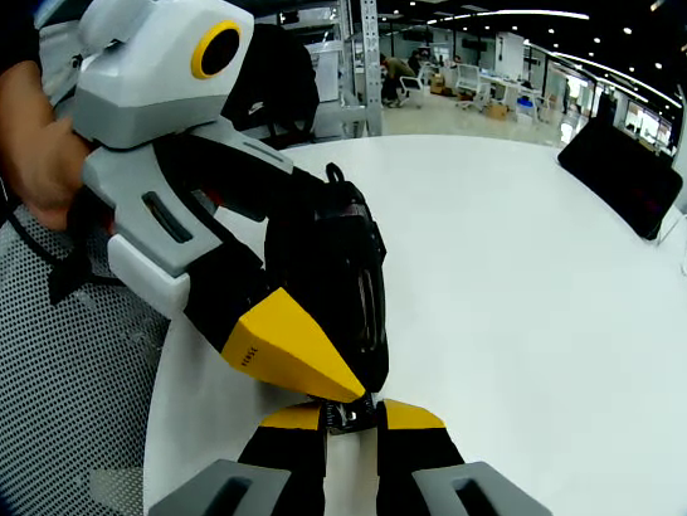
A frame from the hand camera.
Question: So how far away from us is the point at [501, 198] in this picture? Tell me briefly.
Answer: The point at [501, 198] appears at a camera distance of 25.6 centimetres.

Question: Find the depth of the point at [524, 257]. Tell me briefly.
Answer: The camera sees the point at [524, 257] at a depth of 19.1 centimetres.

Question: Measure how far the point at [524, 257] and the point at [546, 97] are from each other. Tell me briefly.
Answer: Straight-line distance, the point at [524, 257] to the point at [546, 97]: 524.8 centimetres.

